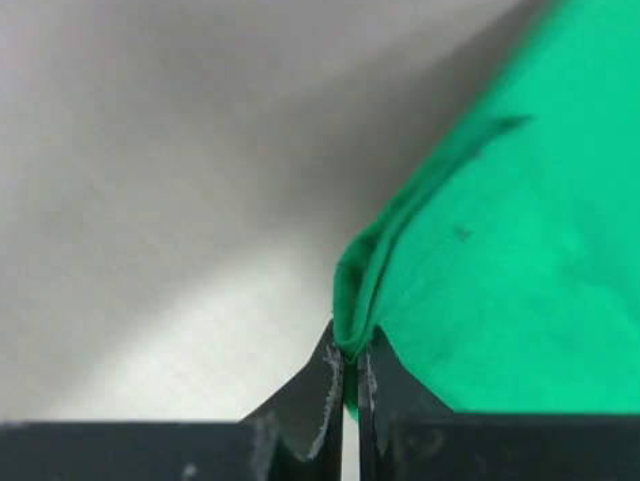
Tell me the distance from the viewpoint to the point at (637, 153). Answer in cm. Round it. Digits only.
26
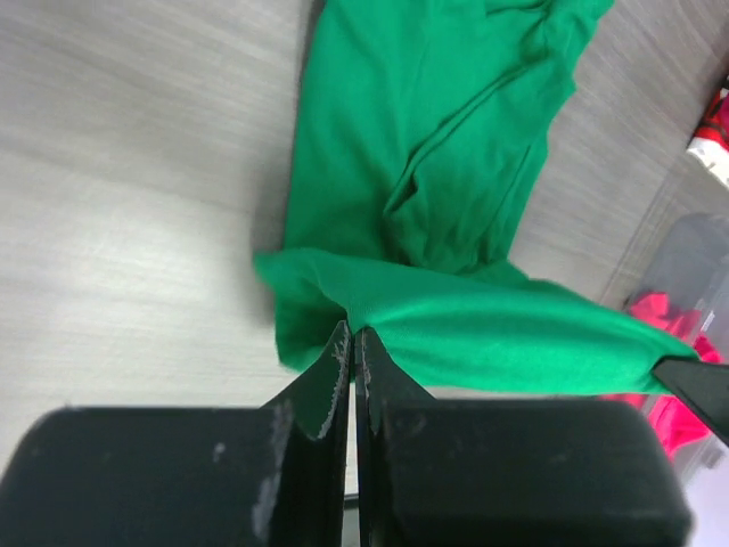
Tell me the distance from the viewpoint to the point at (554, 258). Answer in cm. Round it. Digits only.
42
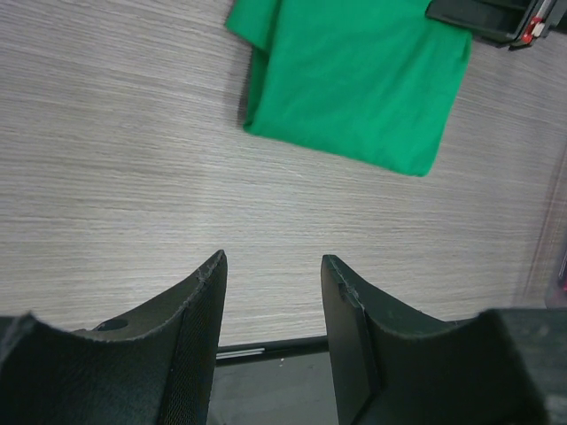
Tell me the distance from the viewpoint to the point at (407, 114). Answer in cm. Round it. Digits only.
34
